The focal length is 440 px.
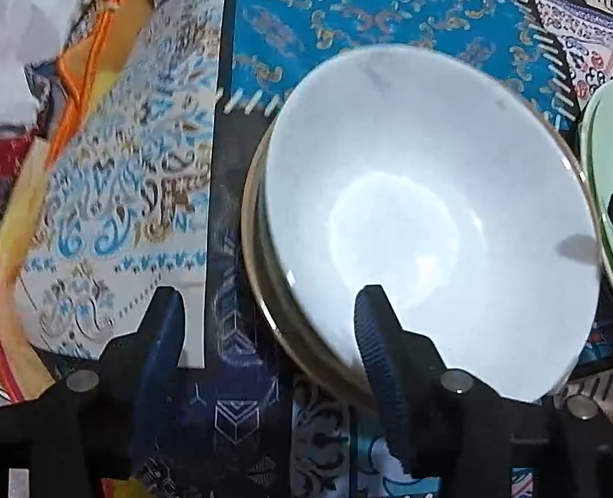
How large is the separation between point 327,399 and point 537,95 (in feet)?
0.71

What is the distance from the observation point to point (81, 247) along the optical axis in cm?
20.2

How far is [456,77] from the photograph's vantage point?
0.17 m

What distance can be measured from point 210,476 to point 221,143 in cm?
15.0

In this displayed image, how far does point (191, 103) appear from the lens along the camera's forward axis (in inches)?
8.18

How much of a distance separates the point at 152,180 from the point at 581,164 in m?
0.23

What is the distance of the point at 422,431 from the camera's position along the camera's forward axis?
7.4 cm

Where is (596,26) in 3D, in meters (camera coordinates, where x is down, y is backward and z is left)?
(-0.180, -0.283, -0.258)

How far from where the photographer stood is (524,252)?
6.82 inches

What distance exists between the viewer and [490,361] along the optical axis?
14.8cm

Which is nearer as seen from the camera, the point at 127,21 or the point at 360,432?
the point at 360,432

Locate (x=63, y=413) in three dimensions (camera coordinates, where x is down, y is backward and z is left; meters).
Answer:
(0.031, -0.067, 0.043)

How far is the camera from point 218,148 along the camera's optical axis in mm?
199

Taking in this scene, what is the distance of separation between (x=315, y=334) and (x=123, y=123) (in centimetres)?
16.5

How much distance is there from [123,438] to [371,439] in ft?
0.44

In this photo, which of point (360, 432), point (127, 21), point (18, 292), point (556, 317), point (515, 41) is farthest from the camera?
point (127, 21)

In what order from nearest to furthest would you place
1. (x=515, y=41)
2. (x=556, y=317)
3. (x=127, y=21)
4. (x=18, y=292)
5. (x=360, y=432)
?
(x=556, y=317) → (x=360, y=432) → (x=18, y=292) → (x=515, y=41) → (x=127, y=21)

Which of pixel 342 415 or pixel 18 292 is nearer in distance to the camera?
pixel 342 415

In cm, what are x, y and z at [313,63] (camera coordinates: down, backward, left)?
(-10.4, -23.1, -0.5)

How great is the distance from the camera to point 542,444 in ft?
0.23

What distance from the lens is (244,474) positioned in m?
0.16

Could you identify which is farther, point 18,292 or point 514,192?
point 18,292

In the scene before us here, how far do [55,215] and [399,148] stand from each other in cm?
18.4
